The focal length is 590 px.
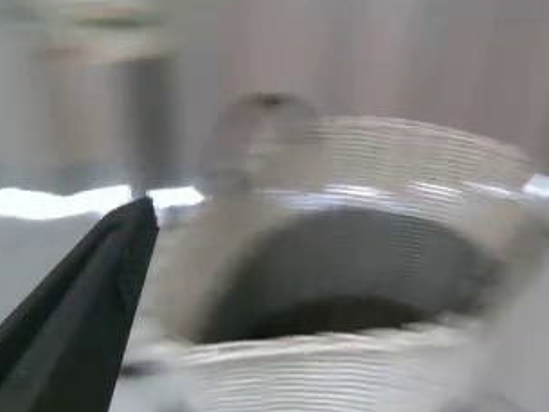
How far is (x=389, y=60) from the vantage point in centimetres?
131.3

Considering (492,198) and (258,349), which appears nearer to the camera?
(258,349)

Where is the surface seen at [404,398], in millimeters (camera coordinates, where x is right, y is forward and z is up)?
(113, 490, -167)

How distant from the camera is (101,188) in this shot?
4.574 feet

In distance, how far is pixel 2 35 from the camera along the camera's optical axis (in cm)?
118.5

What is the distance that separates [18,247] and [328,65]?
756 millimetres

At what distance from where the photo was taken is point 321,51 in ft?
4.179

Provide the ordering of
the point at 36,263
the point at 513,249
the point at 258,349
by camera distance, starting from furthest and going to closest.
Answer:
the point at 36,263 > the point at 513,249 > the point at 258,349

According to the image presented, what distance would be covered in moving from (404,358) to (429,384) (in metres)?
0.054

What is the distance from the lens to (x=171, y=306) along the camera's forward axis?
56.0 cm

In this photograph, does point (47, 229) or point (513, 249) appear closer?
point (513, 249)

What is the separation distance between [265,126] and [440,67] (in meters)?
0.836

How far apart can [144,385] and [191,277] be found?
44.3 centimetres

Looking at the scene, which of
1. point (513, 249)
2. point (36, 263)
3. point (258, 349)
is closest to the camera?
point (258, 349)

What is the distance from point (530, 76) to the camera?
1383 millimetres

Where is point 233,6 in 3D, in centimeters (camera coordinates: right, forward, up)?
(-7.8, 118.5, 39.7)

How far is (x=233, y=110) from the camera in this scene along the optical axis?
129.1 cm

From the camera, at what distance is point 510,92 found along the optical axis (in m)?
1.404

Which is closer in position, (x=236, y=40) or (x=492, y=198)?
(x=492, y=198)

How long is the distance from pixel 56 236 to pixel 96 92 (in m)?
0.316

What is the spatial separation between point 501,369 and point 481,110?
0.689m

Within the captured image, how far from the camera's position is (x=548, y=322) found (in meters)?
1.105

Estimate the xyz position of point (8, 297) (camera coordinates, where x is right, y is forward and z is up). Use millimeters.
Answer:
(-491, 1123, -172)
